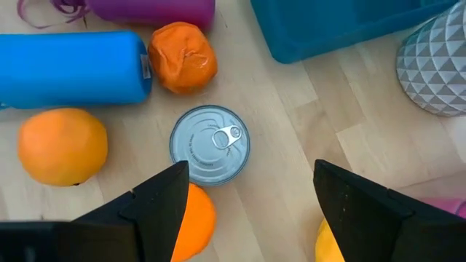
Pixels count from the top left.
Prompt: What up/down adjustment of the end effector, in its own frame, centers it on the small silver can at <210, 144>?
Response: 4.8 cm down.

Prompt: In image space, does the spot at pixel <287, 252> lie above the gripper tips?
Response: No.

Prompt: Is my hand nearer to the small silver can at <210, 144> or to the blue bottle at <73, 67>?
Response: The small silver can.

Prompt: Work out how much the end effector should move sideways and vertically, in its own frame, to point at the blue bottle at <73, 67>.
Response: 15.7 cm left, then 3.3 cm up.

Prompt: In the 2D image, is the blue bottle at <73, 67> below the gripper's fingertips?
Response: No.

